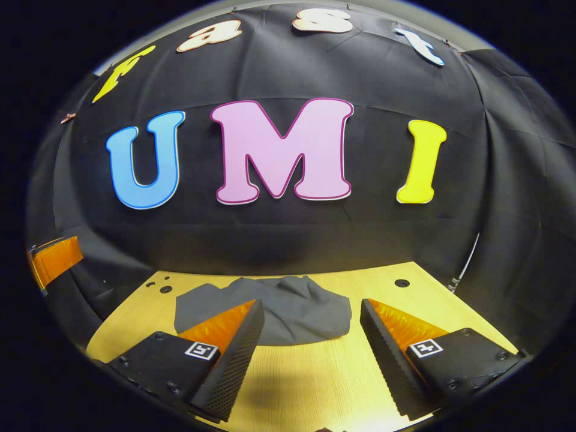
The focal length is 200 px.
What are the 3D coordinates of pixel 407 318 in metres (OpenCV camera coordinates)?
(0.076, 0.076, 0.090)

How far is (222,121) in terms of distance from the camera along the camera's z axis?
1.315 ft

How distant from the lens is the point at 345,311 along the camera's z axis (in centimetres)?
39.7

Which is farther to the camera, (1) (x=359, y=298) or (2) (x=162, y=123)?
(1) (x=359, y=298)

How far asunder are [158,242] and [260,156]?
1.561 ft

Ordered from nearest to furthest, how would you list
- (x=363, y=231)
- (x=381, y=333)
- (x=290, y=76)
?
(x=381, y=333), (x=290, y=76), (x=363, y=231)

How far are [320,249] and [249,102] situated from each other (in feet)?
1.717

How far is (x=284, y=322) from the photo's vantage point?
42.6 centimetres

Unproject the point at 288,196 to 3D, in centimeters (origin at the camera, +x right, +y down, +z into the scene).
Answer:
(0.2, -5.8, 50.1)

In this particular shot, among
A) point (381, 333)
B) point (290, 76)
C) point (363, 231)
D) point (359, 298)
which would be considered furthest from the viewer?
point (363, 231)

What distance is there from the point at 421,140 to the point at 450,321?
59.1 cm

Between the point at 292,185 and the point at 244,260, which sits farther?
the point at 244,260

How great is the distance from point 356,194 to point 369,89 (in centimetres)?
34.4

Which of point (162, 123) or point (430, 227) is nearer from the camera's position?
point (162, 123)

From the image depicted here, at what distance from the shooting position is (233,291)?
0.565 meters

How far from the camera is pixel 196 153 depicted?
437mm

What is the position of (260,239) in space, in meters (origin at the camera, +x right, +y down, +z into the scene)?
(-0.084, 0.077, 0.568)

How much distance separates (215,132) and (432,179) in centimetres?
65.5

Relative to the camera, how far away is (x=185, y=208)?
50.9 cm

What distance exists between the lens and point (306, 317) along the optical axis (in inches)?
16.99

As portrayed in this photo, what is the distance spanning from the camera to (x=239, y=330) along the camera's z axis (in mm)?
97

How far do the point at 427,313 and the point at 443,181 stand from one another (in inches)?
18.94

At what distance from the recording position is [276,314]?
460mm
